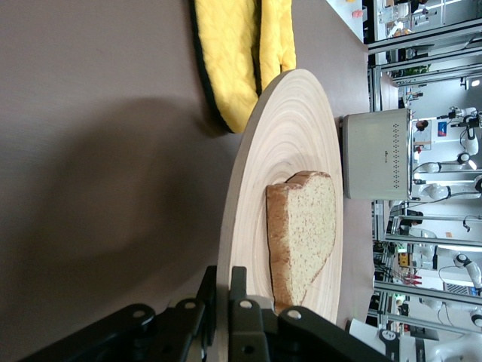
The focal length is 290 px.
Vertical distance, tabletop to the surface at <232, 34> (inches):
0.7
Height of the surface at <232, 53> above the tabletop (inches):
0.7
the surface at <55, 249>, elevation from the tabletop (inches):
0.0
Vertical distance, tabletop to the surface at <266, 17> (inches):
1.4
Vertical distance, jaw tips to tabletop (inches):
3.6
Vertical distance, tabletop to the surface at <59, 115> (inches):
0.0
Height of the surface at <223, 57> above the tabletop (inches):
0.7
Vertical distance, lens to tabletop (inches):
7.3
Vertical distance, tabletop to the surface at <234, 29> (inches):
0.7
